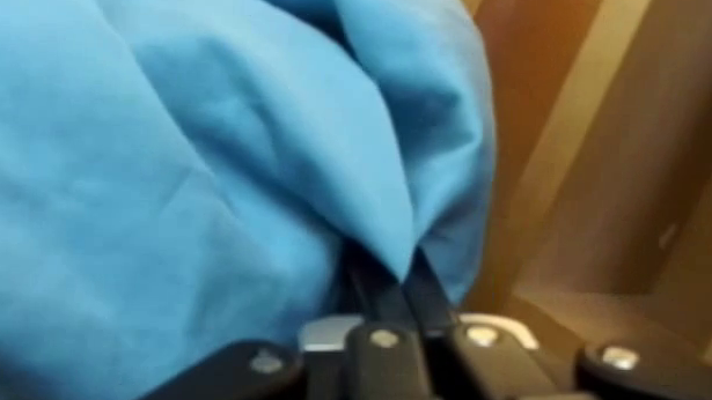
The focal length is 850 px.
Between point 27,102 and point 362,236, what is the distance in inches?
2.39

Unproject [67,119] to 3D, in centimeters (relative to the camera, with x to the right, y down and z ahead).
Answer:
(-4.6, -1.3, 13.2)

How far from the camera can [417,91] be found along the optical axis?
0.523 feet

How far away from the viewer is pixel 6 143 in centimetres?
12.8

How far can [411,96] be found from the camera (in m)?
0.160

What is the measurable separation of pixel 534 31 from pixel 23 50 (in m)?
0.477

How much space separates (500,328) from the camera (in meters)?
0.134

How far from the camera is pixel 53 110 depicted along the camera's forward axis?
0.131 meters

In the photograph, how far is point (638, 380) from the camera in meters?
0.121

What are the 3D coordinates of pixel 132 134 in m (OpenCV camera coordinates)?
(-0.037, -0.011, 0.136)

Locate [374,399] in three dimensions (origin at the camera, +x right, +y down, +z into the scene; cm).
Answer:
(0.2, 2.4, 10.5)

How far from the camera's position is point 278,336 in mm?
149

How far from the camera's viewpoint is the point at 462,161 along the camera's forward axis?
0.162 metres

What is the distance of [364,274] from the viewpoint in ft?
0.504
